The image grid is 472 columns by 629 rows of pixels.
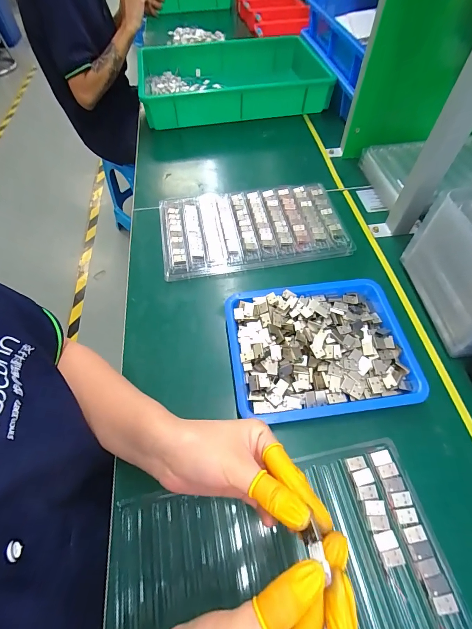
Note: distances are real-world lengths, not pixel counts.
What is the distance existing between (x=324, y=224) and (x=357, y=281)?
0.127 m

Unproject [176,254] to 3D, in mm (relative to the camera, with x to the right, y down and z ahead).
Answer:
(-91, -92, 473)

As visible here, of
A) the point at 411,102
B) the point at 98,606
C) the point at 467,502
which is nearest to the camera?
the point at 98,606

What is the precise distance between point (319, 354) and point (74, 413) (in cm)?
26.6

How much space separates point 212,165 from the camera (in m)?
0.631

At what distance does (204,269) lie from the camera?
469 mm

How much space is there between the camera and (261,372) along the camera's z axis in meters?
0.373

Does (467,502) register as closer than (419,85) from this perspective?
Yes

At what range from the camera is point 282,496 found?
0.208 m

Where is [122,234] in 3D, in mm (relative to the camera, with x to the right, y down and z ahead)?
(-607, -431, 1643)

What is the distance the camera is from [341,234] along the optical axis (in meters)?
0.494

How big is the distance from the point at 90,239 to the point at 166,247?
1.369m

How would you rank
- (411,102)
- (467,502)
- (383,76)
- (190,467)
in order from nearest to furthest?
1. (190,467)
2. (467,502)
3. (383,76)
4. (411,102)

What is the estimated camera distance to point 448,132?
370 millimetres

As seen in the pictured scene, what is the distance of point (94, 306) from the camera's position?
143.9cm

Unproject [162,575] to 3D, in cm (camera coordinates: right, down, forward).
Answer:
(-6.8, 23.7, 29.5)

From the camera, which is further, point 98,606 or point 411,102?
point 411,102

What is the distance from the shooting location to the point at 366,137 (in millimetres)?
675

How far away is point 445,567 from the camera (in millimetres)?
289

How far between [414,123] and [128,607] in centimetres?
92.5

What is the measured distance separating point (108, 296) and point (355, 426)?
1.330m

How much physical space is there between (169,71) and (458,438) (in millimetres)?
1001
